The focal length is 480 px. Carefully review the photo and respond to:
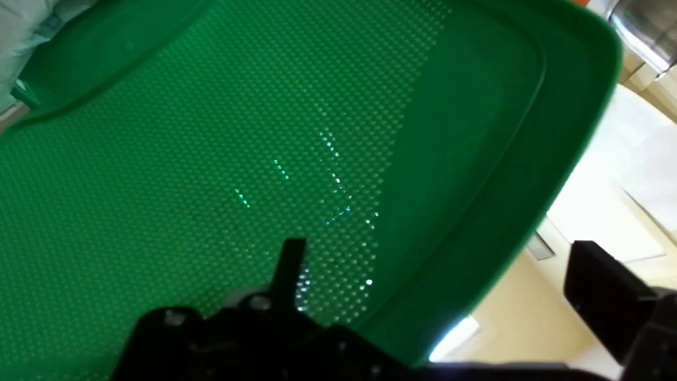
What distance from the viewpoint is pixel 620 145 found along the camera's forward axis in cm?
248.6

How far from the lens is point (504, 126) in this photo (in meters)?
0.184

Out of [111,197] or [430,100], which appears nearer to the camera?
[430,100]

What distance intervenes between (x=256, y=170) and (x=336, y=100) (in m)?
0.046

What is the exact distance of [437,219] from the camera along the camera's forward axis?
0.177 metres

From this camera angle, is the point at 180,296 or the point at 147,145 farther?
the point at 147,145

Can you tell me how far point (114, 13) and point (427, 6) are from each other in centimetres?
16.1

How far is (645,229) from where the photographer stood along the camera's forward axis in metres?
2.791

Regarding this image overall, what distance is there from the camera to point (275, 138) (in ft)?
0.684

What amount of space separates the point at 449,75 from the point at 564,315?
473.3 cm

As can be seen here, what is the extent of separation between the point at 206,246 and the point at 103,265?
4.7 cm

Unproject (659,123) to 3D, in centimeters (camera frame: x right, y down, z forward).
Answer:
(145.4, -30.2, 217.2)

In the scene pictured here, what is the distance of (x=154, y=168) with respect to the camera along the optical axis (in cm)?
21.8

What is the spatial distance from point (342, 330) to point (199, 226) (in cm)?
12.0

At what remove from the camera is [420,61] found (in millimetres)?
207

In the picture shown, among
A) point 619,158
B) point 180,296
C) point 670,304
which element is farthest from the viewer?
point 619,158

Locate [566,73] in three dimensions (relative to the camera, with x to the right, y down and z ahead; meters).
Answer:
(0.086, -0.044, 0.181)

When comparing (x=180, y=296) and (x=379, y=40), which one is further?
(x=379, y=40)

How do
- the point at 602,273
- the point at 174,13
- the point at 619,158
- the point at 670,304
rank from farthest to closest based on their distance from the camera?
1. the point at 619,158
2. the point at 174,13
3. the point at 602,273
4. the point at 670,304

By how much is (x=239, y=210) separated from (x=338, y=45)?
0.088 m

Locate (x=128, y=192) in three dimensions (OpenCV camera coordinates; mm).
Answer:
(-94, 1, 217)

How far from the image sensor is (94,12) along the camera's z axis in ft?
0.835

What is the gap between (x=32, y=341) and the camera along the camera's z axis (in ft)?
0.640
